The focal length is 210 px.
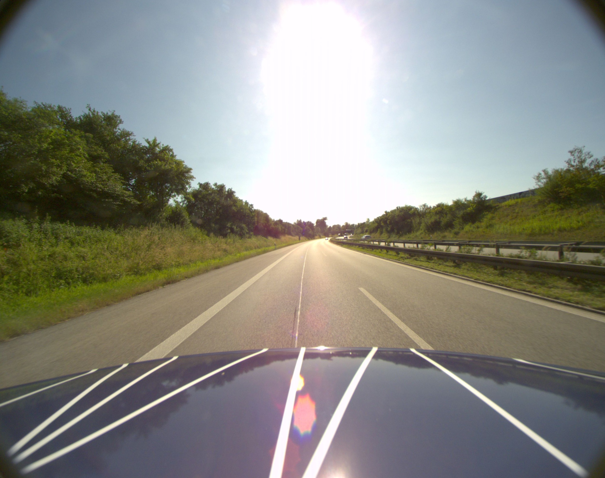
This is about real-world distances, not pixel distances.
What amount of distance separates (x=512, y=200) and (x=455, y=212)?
7593 mm

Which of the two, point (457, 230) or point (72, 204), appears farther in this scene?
point (457, 230)

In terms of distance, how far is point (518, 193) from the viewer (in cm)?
3062

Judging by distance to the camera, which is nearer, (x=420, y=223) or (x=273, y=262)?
(x=273, y=262)

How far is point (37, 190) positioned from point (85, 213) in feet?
6.55

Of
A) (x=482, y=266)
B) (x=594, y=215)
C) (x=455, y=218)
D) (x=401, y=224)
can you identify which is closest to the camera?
(x=482, y=266)

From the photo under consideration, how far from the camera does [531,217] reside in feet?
79.1

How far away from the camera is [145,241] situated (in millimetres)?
13698

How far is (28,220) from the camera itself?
9701 millimetres

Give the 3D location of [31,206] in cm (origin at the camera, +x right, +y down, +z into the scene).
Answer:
(-1314, -166, 1026)

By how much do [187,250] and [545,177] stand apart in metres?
40.3

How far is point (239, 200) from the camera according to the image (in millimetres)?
37064

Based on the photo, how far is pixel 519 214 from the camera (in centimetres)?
2635

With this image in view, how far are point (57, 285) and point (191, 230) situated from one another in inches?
530

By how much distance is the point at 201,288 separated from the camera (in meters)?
7.46

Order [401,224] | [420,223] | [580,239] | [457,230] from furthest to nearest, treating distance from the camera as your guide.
[401,224]
[420,223]
[457,230]
[580,239]

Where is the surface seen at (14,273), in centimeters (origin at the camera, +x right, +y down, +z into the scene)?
(-908, 100, 668)

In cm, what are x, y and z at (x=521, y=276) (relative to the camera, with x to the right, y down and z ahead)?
(657, 106, 642)

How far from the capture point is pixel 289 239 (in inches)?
3122

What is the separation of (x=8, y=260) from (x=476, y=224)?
43.2 meters

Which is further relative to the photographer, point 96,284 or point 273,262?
point 273,262

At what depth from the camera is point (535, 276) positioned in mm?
5558

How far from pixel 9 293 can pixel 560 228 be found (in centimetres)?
3550
